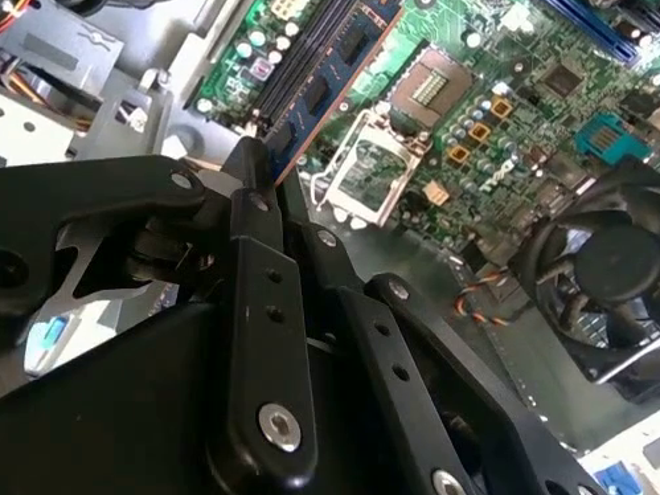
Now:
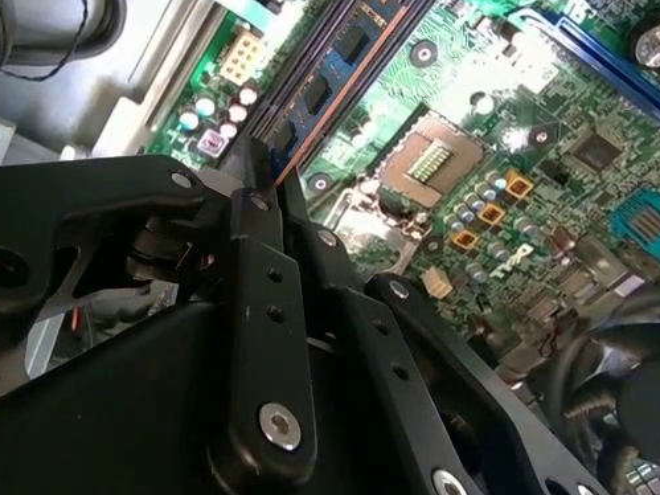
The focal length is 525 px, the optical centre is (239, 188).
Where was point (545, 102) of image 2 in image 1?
[521, 38]
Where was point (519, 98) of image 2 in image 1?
[500, 35]
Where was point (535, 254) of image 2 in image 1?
[515, 170]
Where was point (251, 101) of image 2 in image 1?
[294, 33]
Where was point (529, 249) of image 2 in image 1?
[511, 166]
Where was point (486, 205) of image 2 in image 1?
[475, 124]
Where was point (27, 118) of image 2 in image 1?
hidden
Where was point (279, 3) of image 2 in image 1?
out of view
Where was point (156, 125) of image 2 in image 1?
[215, 57]
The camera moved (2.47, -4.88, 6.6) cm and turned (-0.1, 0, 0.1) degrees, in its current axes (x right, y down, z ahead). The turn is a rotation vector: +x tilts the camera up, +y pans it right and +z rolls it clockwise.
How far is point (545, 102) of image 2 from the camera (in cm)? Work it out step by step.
In image 1: (521, 38)
Lens distortion: small
Corrected for the turn = (521, 38) rotated by (0.1, 0, -0.1) degrees = (521, 37)
Parallax in y = 37 - 102 = -65 px
Pixels from centre = 37 - 188 = -151 px
Depth = (focal length × move down - pixels from centre × move ahead) / parallax = (525 × (-4.88) - (-151) × 6.6) / (-65) = (-2562 - (-996.6)) / (-65) = -1565.4 / (-65) = 24.1 cm
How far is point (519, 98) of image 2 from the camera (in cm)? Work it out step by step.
In image 1: (500, 35)
Lens distortion: small
Corrected for the turn = (500, 35) rotated by (0.1, 0, -0.1) degrees = (500, 34)
Parallax in y = 34 - 98 = -64 px
Pixels from centre = 34 - 188 = -154 px
Depth = (focal length × move down - pixels from centre × move ahead) / parallax = (525 × (-4.88) - (-154) × 6.6) / (-64) = (-2562 - (-1016.4)) / (-64) = -1545.6 / (-64) = 24.1 cm
